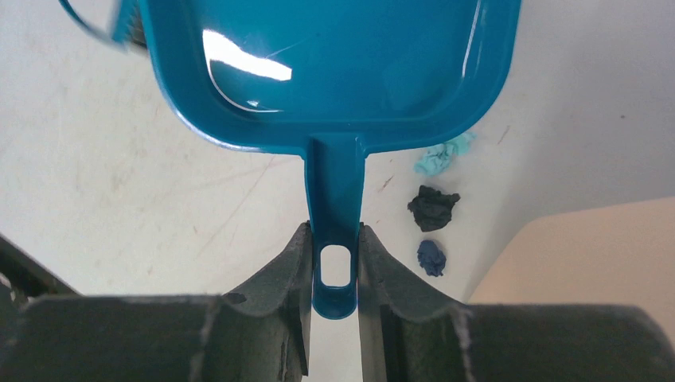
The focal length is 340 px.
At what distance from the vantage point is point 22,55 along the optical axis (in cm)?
35.4

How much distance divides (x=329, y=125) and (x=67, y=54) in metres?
0.381

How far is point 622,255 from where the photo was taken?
8.23 inches

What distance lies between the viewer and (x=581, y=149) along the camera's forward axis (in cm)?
37.3

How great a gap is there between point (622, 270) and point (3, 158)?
1.740 feet

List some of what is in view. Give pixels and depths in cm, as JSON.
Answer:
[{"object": "table", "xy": [119, 199], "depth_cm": 34.3}, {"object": "dustpan", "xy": [334, 72], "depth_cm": 13.0}, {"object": "paper scraps", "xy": [434, 208], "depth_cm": 34.3}]

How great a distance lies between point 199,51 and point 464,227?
307mm

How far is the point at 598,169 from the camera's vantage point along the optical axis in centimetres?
37.1

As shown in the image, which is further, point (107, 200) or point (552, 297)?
point (107, 200)

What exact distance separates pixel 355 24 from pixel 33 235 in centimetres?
38.7

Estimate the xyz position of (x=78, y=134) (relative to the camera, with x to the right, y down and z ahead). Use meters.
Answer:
(-0.269, -0.059, 0.348)

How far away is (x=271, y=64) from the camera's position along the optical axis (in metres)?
0.128

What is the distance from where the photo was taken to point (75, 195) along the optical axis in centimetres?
34.1

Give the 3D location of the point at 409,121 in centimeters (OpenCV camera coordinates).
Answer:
(2.7, -2.7, 13.3)

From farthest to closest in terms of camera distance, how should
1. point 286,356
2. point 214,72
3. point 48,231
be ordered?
point 48,231 > point 214,72 > point 286,356

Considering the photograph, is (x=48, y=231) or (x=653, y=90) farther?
(x=653, y=90)

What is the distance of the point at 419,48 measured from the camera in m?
0.129

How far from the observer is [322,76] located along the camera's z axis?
0.427ft
